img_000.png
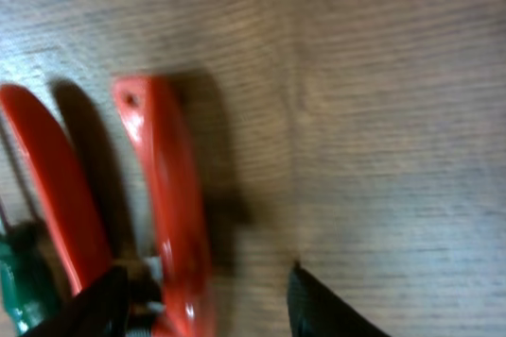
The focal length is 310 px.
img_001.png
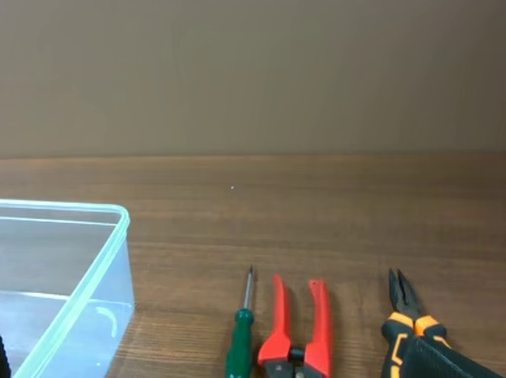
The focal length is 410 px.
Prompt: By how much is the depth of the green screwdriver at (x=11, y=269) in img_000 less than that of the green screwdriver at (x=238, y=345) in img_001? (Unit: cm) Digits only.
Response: 19.9

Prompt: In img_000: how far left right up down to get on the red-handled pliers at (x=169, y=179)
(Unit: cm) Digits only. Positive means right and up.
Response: [-1.0, 3.5]

